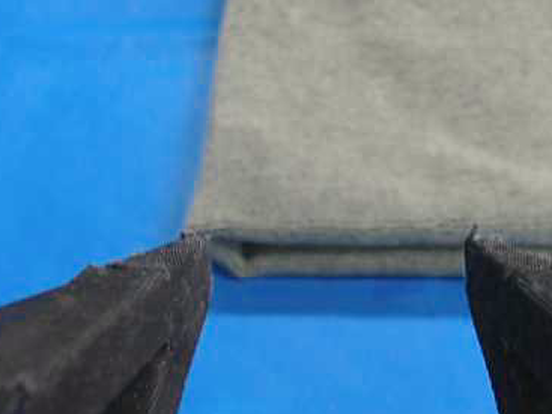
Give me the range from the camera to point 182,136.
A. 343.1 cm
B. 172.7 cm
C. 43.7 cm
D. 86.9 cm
C
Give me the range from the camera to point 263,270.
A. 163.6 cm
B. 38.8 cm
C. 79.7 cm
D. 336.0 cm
B
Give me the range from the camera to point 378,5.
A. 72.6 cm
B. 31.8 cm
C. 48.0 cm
C
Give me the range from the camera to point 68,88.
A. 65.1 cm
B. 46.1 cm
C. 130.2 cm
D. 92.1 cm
B
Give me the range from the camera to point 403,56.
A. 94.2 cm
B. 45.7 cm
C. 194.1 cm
B
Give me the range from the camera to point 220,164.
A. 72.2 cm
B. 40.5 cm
B
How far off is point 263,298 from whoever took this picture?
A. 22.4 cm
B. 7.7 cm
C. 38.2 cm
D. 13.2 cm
C
